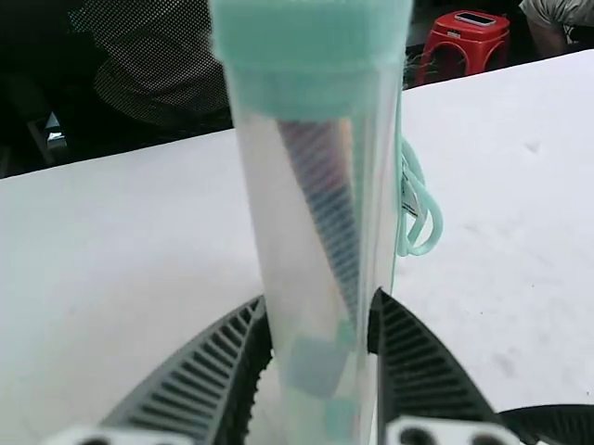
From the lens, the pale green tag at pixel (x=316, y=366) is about 12.0 centimeters away.
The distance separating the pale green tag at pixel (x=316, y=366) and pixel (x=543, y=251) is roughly 21.8 centimeters.
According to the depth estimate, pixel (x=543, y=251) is 27.3 centimeters from the camera.
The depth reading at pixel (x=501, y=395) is 20.9 centimeters.
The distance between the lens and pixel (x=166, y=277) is 28.9 centimeters.
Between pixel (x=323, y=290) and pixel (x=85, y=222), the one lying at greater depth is pixel (x=85, y=222).
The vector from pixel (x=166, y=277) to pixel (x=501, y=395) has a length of 21.3 centimeters.
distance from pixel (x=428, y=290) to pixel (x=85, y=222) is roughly 27.0 centimeters
